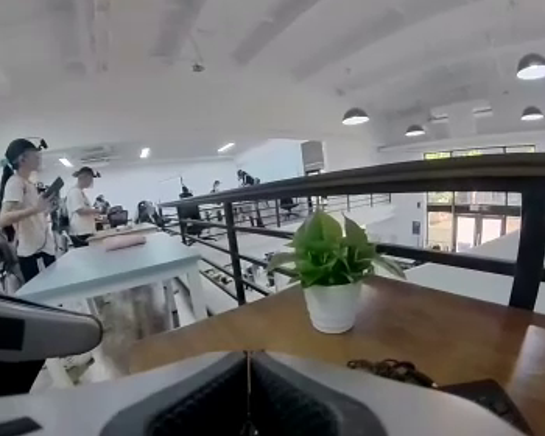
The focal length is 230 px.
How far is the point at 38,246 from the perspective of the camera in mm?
1075

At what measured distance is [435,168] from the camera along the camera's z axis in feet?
1.638

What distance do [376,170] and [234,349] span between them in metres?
0.554

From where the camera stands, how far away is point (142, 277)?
855 millimetres

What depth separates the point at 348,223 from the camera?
0.398 m

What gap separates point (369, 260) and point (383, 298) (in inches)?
6.80

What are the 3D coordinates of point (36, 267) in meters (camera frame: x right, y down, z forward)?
(-1.497, 0.289, 1.058)

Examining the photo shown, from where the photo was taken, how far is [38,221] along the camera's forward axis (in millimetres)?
1101

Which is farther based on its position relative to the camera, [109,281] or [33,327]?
[109,281]

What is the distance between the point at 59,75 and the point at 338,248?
4665 mm

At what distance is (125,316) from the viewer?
1.959 metres

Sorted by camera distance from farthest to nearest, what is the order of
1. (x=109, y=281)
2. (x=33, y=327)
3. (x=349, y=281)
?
(x=109, y=281) → (x=349, y=281) → (x=33, y=327)

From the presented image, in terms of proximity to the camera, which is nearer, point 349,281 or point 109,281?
point 349,281

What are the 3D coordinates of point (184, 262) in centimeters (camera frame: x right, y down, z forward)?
(-37.6, 18.9, 95.3)

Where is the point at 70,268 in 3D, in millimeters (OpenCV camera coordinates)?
(-991, 237, 905)

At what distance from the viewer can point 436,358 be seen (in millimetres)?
273

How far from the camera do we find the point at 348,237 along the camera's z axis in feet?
1.232

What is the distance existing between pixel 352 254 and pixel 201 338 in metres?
0.304

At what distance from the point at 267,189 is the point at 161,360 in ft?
2.746

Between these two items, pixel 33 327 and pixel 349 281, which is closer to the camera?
pixel 33 327

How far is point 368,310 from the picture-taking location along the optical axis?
435 mm

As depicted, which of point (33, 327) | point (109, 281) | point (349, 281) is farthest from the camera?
point (109, 281)

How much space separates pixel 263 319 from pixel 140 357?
24.0 cm
